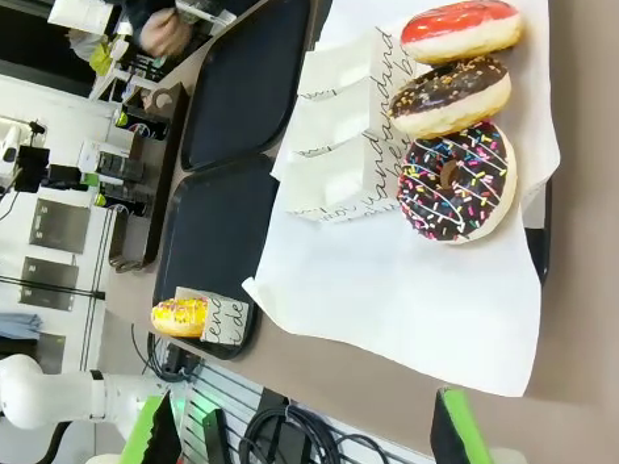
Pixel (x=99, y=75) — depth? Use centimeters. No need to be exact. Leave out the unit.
266
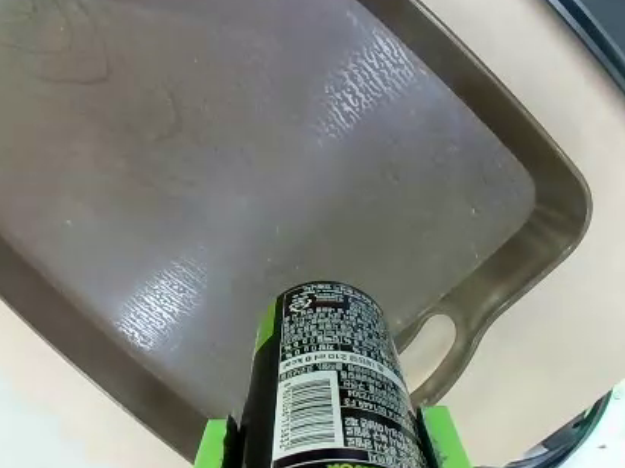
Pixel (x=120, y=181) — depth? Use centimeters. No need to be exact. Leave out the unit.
30
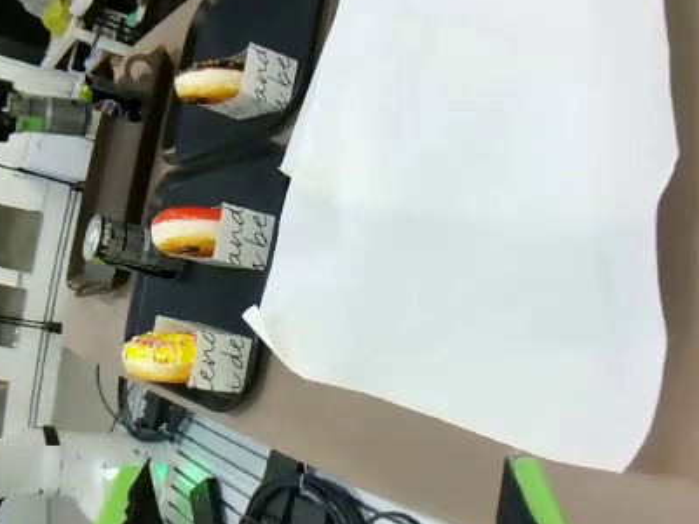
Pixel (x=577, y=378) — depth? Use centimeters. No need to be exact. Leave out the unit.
31
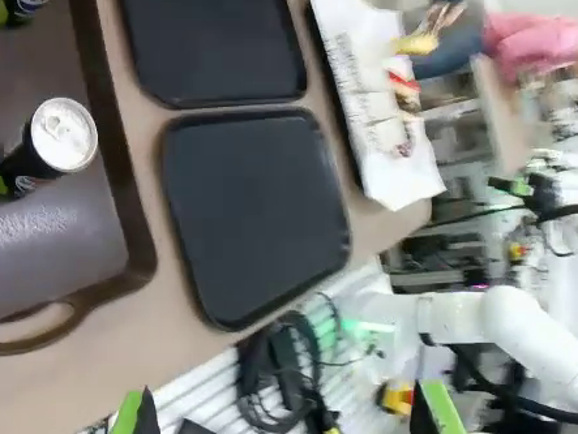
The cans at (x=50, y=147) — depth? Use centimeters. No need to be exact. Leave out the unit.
29
